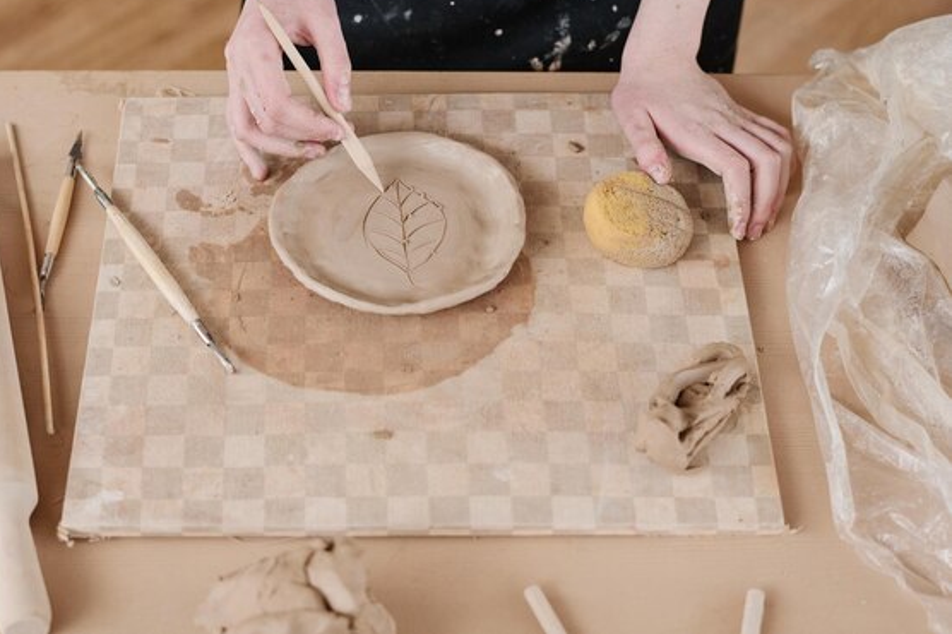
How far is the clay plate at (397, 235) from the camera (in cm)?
113.5
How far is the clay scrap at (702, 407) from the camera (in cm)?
98.3
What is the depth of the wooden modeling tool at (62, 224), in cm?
114.6
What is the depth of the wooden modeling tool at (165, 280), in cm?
108.1
